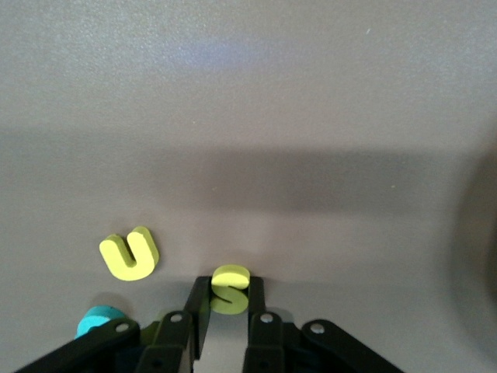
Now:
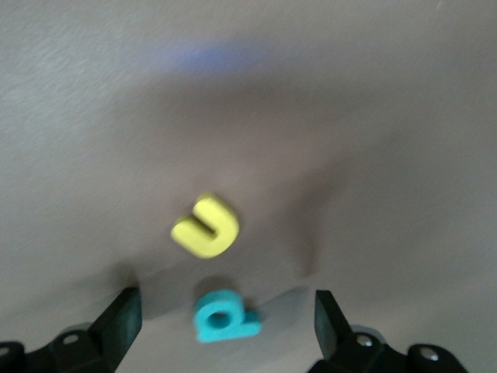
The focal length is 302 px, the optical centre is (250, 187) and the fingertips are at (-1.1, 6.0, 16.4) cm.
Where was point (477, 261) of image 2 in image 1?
out of view
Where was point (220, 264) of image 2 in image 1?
[127, 288]
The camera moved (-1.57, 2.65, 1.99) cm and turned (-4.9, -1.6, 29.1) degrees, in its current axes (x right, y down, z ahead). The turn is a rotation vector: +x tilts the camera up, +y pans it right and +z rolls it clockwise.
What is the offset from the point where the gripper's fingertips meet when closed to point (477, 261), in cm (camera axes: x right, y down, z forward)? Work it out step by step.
Same point in image 1: out of view, so can't triangulate
Depth ≈ 16.2 cm
Right of the camera = (x - centre x) · depth / focal length = (477 - 250) · 16.2 / 302 = 12.2 cm
Down from the camera = (y - centre y) · depth / focal length = (261 - 187) · 16.2 / 302 = 4.0 cm
Offset = (right, down, depth) - fingertips = (12.2, 4.0, 16.2) - (-1.1, 6.0, 16.4) = (13.3, -2.0, -0.2) cm
Between the fingers? no
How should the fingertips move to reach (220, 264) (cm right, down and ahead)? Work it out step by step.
Same point in image 1: (127, 288)
Lens distortion: small
Corrected for the turn = (127, 288) rotated by (4.9, 1.6, -29.1) degrees = (196, 303)
Shift in y = 303 - 264 = 39 px
Pixels from centre = 303 - 187 = 116 px
Depth = (focal length · move down - pixels from centre · move ahead) / shift = (302 · 2.65 - 116 · 1.99) / 39 = (800.3 - 230.84) / 39 = 569.46 / 39 = 14.6 cm
Right of the camera = (x - centre x) · depth / focal length = (220 - 250) · 14.6 / 302 = -1.5 cm
Down from the camera = (y - centre y) · depth / focal length = (264 - 187) · 14.6 / 302 = 3.7 cm
Offset = (right, down, depth) - fingertips = (-1.5, 3.7, 14.6) - (-1.1, 6.0, 16.4) = (-0.4, -2.3, -1.8) cm
Between the fingers? no
